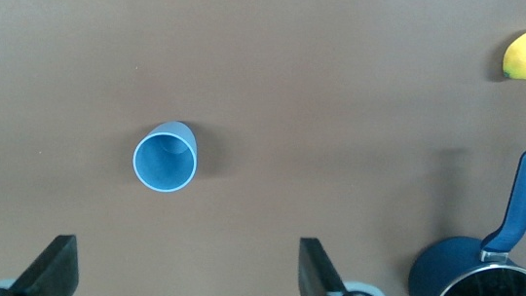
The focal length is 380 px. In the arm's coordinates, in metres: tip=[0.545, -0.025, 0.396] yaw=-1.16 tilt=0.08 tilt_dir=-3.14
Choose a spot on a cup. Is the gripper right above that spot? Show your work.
Cup: pixel (166, 156)
Where the gripper would land: (215, 99)
Offset right in the picture: about -0.074 m
Offset up in the picture: about -0.085 m
Picture right, in the arm's axes = (cos(yaw), sin(yaw)) = (cos(-1.16), sin(-1.16)) = (0.399, -0.917)
Picture up, in the arm's axes = (-sin(yaw), cos(yaw)) = (0.917, 0.399)
Move = offset right * picture right + offset up * picture up = -0.074 * (0.399, -0.917) + (-0.085) * (0.917, 0.399) = (-0.107, 0.034) m
Goal = tip + move = (0.545, -0.025) + (-0.107, 0.034) = (0.438, 0.009) m
Distance to move = sqrt((-0.107)^2 + 0.034^2) = 0.112 m
Lined up (within 0.02 m)? 0.112 >= 0.02, so no
